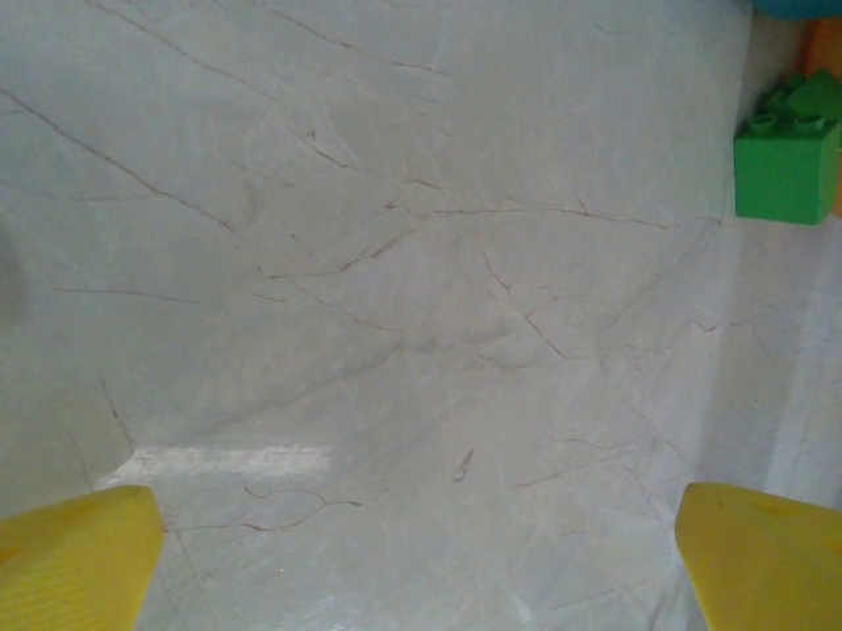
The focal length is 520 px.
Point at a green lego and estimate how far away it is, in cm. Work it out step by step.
Pixel: (784, 157)
Edges: (779, 220), (789, 118)
Apparent size = sqrt((789 - 779)**2 + (220 - 118)**2) = 102 px
Actual size ~ 4.1 cm
Depth = focal length * actual size / apparent size = 520 * 4.1 / 102 = 20.9 cm
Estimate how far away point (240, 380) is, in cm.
11.4
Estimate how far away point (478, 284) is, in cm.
14.8
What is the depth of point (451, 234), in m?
0.14
